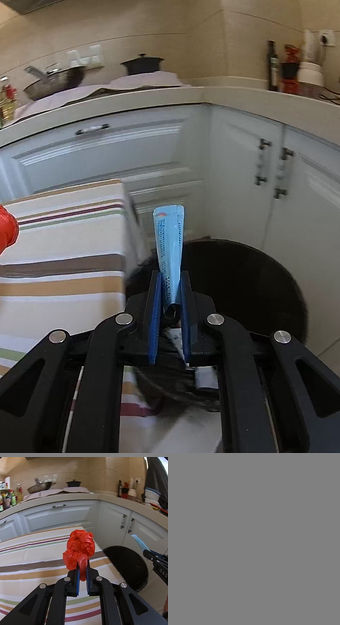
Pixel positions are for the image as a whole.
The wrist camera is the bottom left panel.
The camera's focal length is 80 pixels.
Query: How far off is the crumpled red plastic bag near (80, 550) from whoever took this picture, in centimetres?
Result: Around 12.0 cm.
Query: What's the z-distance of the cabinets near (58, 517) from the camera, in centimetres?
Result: Around 68.5 cm.
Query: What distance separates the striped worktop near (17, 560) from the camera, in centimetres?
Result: Around 21.8 cm.
